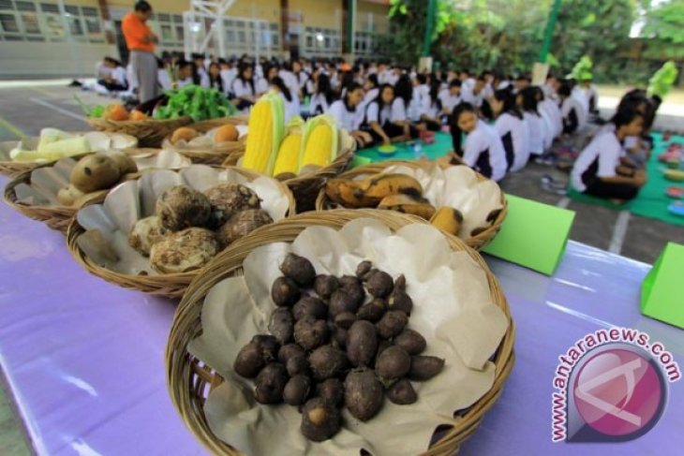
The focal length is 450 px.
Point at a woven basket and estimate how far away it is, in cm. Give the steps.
Location: (158, 280)
Edge pixels: (91, 272), (293, 214)
Span in pixels = √((293 - 91)² + (272 - 214)²) = 210 px
Physical span ≈ 21.2 cm
Distance = focal length · physical span / span in pixels = 450 · 21.2 / 210 = 45.4 cm
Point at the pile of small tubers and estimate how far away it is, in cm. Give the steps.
Location: (336, 346)
Edge pixels: (235, 360), (423, 337)
Span in pixels = √((423 - 235)² + (360 - 337)²) = 189 px
Physical span ≈ 16.7 cm
Distance = focal length · physical span / span in pixels = 450 · 16.7 / 189 = 39.8 cm
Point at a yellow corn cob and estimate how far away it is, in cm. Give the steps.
Location: (264, 134)
Edge pixels: (258, 171), (272, 94)
Span in pixels = √((272 - 258)² + (171 - 94)²) = 78 px
Physical span ≈ 13.2 cm
Distance = focal length · physical span / span in pixels = 450 · 13.2 / 78 = 76.2 cm
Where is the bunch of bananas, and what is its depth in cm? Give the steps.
Location: (393, 198)
Edge pixels: (328, 182), (462, 216)
Span in pixels = √((462 - 328)² + (216 - 182)²) = 138 px
Physical span ≈ 18.4 cm
Distance = focal length · physical span / span in pixels = 450 · 18.4 / 138 = 60.0 cm
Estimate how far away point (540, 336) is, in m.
0.48
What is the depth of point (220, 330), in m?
0.42
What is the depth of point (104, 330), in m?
0.49
